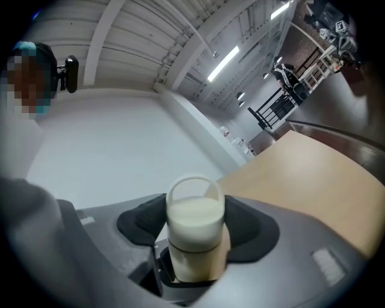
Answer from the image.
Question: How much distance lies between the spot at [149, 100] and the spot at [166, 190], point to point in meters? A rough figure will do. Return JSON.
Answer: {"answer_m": 1.5}

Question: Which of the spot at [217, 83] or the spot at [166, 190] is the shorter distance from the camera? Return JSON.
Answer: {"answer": "spot at [166, 190]"}

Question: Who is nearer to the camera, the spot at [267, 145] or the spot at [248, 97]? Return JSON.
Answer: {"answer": "spot at [267, 145]"}

